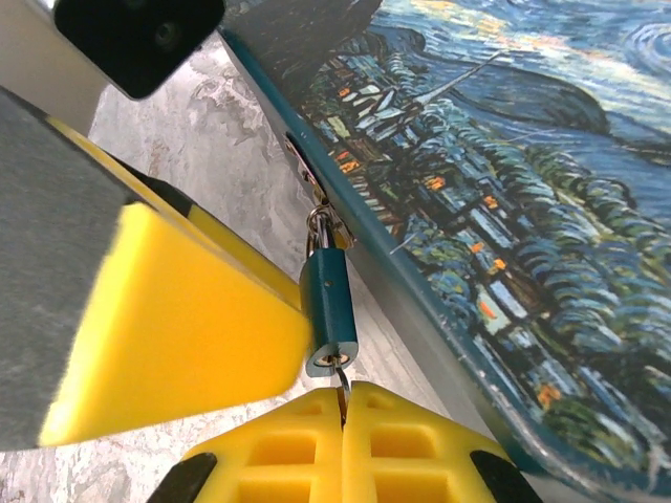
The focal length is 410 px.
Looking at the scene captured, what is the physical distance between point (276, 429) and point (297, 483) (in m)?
0.014

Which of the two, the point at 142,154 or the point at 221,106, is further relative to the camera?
the point at 142,154

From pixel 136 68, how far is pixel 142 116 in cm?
26.5

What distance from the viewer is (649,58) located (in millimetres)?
89

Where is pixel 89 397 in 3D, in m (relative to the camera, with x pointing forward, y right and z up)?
(0.053, -0.032, -0.019)

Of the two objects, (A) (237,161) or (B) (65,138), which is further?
(A) (237,161)

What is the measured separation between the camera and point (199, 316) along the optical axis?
2.44 inches

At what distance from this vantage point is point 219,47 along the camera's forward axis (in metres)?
0.349

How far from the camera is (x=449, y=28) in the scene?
0.113 metres

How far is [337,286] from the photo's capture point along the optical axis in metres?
0.095

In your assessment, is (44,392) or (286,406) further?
(286,406)

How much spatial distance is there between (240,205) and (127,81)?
12.3 centimetres

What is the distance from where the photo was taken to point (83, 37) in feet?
0.351

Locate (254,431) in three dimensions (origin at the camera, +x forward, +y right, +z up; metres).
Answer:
(0.071, -0.014, -0.031)

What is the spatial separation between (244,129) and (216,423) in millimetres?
186

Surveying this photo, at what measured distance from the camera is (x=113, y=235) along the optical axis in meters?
0.055

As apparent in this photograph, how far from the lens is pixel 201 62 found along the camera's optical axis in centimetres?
35.2

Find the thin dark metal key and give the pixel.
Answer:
[342, 379]

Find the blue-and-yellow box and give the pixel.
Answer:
(503, 210)
